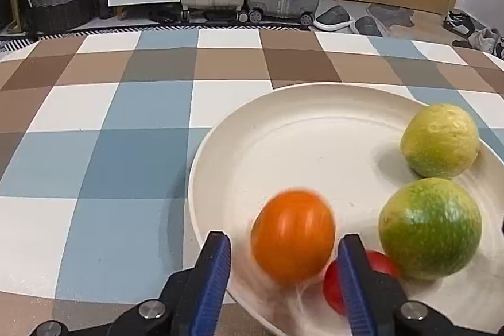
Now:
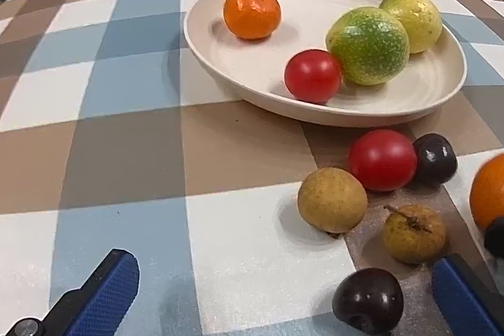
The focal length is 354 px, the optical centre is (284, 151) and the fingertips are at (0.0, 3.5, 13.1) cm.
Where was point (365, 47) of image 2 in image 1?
[429, 242]
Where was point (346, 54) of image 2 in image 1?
[402, 245]
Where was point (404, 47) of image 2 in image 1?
[475, 240]
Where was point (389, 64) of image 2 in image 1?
[454, 263]
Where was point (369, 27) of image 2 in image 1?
[440, 214]
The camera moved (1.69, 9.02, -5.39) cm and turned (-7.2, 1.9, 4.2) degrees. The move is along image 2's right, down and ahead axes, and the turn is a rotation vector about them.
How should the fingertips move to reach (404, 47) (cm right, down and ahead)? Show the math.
Match in image 1: (475, 240)
Lens distortion: too large to triangulate
Depth by eye ≈ 23.2 cm
Right of the camera ≈ 8.4 cm
Down from the camera ≈ -7.4 cm
From the fingertips = (right, down, depth) − fingertips = (8.4, -7.4, 23.2) − (0.0, 3.5, 13.1) = (8.4, -10.9, 10.1) cm
Is that point where the fingertips would close? no
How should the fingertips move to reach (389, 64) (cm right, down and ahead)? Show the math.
Match in image 1: (454, 263)
Lens distortion: too large to triangulate
Depth by eye ≈ 23.1 cm
Right of the camera ≈ 7.2 cm
Down from the camera ≈ -6.0 cm
From the fingertips = (right, down, depth) − fingertips = (7.2, -6.0, 23.1) − (0.0, 3.5, 13.1) = (7.2, -9.5, 10.0) cm
Is that point where the fingertips would close? no
